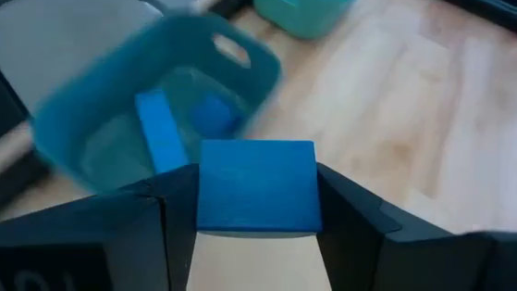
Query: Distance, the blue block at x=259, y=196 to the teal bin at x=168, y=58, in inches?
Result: 7.6 inches.
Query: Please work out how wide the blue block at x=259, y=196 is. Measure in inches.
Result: 1.4 inches.
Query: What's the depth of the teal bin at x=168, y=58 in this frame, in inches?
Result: 10.1 inches.
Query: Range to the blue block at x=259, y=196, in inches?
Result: 3.6 inches.
